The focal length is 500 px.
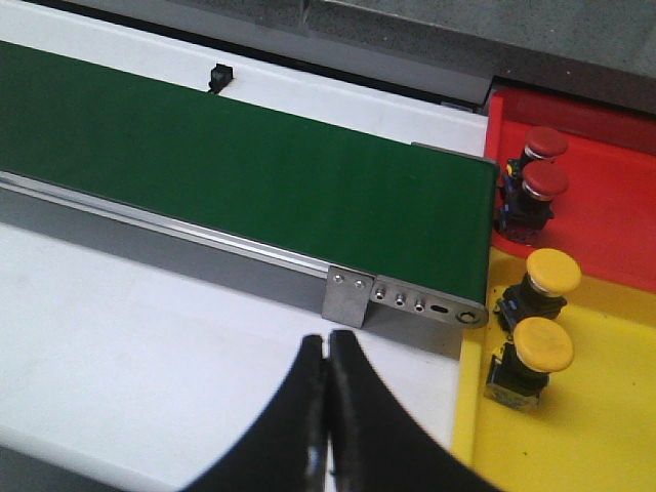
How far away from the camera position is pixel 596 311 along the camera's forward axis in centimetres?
42.8

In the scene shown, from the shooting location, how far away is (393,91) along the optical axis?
0.62 meters

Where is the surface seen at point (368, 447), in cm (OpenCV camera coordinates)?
(0.6, 2.9, 6.9)

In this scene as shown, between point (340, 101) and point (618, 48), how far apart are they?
0.980 ft

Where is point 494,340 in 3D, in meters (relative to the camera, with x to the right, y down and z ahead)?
(0.134, 0.085, 0.402)

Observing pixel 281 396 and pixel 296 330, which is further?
pixel 296 330

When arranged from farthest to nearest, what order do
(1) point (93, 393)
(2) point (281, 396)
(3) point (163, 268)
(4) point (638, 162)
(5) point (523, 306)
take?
(4) point (638, 162) → (3) point (163, 268) → (5) point (523, 306) → (1) point (93, 393) → (2) point (281, 396)

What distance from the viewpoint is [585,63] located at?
515mm

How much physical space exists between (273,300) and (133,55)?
38.5 cm

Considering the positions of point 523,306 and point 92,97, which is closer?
point 523,306

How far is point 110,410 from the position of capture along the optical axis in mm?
347

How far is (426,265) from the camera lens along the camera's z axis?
359mm

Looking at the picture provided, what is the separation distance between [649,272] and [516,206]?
140mm

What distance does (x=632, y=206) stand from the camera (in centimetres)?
51.5

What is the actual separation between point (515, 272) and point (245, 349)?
232mm

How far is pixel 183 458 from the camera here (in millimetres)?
332

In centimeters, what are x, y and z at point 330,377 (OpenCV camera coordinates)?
(0.1, 2.6, 9.1)

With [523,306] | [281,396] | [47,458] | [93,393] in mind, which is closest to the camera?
[281,396]

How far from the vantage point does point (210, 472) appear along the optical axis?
0.07 m

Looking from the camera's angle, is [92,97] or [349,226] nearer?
[349,226]

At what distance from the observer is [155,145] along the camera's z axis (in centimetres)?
41.6

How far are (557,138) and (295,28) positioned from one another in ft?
1.02

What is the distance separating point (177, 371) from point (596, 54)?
503 mm
